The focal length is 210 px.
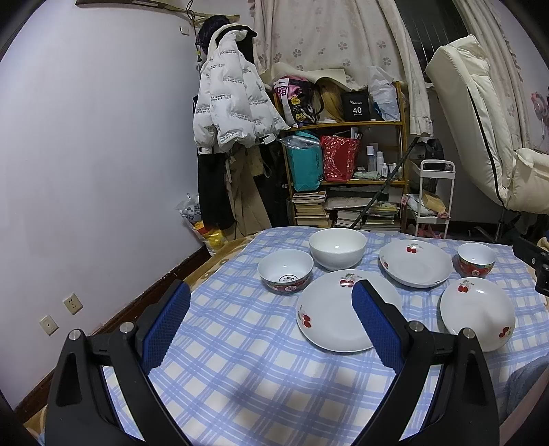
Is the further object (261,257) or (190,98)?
(190,98)

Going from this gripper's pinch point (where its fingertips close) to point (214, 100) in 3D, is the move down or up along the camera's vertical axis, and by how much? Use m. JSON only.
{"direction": "up", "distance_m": 0.575}

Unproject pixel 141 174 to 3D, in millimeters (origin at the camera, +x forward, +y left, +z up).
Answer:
(987, 720, 267)

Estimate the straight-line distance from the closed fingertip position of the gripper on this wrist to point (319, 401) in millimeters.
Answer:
224

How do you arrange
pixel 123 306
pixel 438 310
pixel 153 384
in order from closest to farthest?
pixel 153 384 < pixel 438 310 < pixel 123 306

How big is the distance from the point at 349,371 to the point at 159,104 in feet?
4.750

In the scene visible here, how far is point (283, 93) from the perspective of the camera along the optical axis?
97.5 centimetres

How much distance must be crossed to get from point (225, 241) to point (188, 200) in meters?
0.348

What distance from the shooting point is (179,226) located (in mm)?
1231

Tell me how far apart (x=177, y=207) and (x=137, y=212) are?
25.9 centimetres

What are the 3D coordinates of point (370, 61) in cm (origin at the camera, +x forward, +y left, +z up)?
(89.9, -59.7, 97.8)

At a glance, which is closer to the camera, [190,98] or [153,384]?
[153,384]

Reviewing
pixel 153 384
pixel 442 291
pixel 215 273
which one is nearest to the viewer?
pixel 153 384

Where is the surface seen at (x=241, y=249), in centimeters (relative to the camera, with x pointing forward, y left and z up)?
(64.9, 9.5, -8.0)

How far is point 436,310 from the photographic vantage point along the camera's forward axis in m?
0.274

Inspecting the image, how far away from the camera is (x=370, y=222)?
1164 mm

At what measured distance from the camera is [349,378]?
225 millimetres

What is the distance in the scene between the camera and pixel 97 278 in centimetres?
77.7

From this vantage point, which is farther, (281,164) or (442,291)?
(281,164)

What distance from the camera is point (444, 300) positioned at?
271mm

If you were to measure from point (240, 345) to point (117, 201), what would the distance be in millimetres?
990

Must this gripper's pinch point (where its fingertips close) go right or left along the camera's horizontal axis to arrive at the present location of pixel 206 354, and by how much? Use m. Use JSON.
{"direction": "left", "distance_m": 0.110}

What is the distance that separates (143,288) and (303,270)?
1035 millimetres

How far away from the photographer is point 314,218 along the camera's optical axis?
4.062ft

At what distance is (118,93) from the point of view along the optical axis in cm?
76.2

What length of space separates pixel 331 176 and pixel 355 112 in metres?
0.383

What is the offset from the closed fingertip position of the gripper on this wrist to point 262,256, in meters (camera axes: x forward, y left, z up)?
(0.438, 0.025, -0.054)
